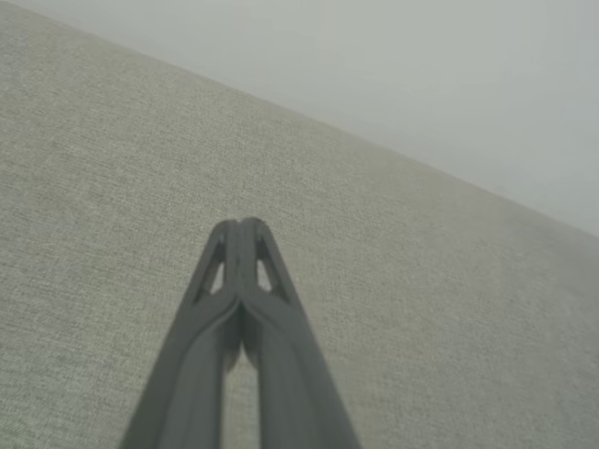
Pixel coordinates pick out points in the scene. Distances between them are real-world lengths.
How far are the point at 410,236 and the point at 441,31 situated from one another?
0.354 m

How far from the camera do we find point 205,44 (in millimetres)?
578

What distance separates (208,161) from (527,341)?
9.90 inches

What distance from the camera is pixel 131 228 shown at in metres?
0.238

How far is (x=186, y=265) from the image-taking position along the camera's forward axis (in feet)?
0.778

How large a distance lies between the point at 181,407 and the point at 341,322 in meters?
0.202

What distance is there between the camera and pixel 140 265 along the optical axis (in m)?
0.224

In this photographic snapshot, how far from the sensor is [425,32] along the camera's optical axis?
57.8cm

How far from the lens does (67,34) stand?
1.254ft

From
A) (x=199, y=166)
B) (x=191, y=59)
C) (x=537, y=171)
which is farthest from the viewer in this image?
(x=537, y=171)

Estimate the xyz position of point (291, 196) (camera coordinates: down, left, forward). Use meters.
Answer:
(-0.021, 0.006, 0.324)

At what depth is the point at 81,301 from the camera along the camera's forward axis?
0.646 feet

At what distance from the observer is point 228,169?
0.316 metres

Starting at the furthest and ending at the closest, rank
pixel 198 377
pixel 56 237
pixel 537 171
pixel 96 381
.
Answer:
pixel 537 171
pixel 56 237
pixel 96 381
pixel 198 377

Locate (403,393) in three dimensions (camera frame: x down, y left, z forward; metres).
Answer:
(0.088, -0.054, 0.245)

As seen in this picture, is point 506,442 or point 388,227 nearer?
point 506,442

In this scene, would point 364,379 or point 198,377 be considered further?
point 364,379

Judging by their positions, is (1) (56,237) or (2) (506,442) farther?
(2) (506,442)

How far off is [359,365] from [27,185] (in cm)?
20.0

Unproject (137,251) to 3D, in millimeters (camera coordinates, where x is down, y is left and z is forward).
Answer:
(14, 84, 229)

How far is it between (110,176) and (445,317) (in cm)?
22.7

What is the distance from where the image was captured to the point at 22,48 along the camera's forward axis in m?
0.326

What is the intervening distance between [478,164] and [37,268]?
65.8 cm
